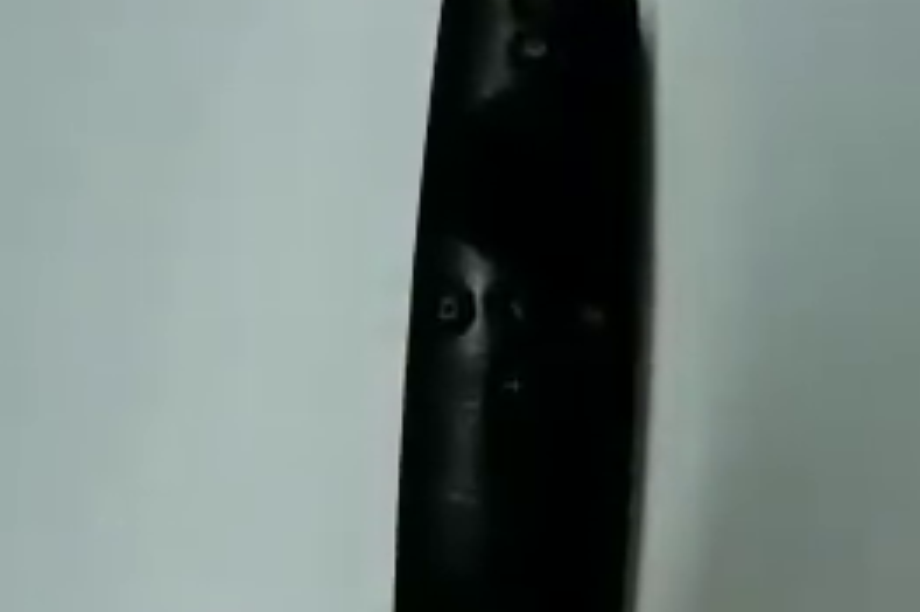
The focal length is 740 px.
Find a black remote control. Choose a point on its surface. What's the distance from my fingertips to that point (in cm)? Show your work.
Where the fingertips would meet: pixel (503, 595), depth ~ 12.4 cm
Black remote control: pixel (526, 375), depth ~ 12.2 cm
Ahead = object depth - fingertip depth = 12.2 - 12.4 = -0.2 cm
Right of the fingertips ~ 0.4 cm
Down from the fingertips ~ -4.0 cm
Distance = sqrt(ahead**2 + right**2 + down**2) = sqrt((-0.2)**2 + 0.4**2 + (-4.0)**2) = 4.0 cm
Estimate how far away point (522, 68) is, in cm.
13.0
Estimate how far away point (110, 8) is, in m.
0.15
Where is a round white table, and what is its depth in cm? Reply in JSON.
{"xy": [61, 113], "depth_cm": 14.9}
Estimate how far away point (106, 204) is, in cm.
14.5
